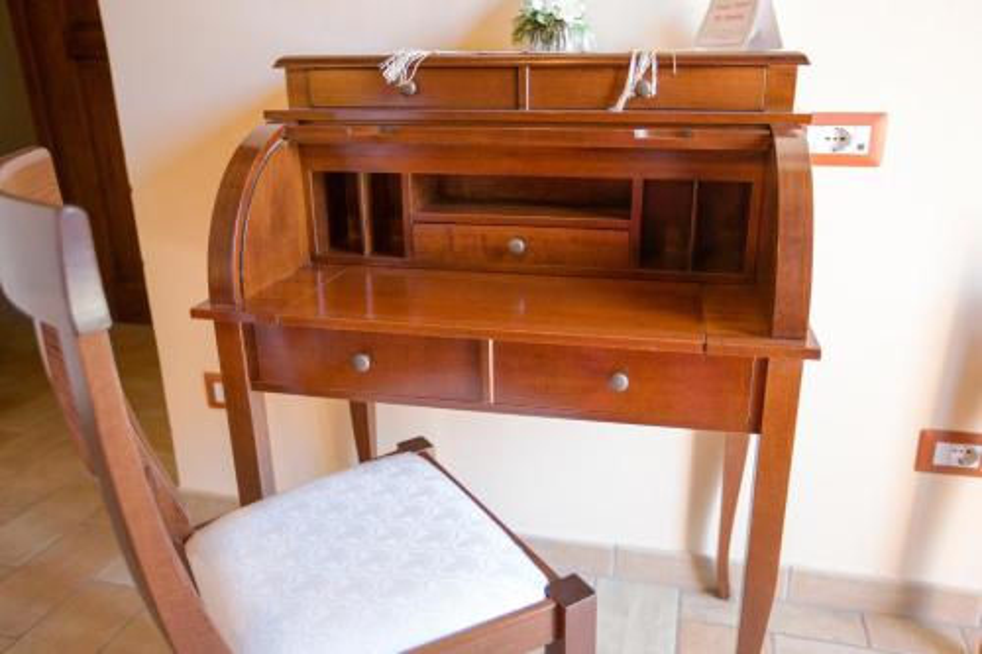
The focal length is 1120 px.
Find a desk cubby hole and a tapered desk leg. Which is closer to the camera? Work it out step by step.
Desk cubby hole: pixel (523, 199), depth ≈ 191.2 cm
Tapered desk leg: pixel (768, 501), depth ≈ 159.4 cm
Compare the depths: 159.4 < 191.2
Answer: tapered desk leg
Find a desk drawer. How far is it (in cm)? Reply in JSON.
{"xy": [627, 385], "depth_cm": 159.6}
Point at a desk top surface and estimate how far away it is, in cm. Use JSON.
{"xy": [517, 307], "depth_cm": 165.9}
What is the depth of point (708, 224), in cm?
182.9
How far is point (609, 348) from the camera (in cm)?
157.2
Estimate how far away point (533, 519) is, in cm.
224.5
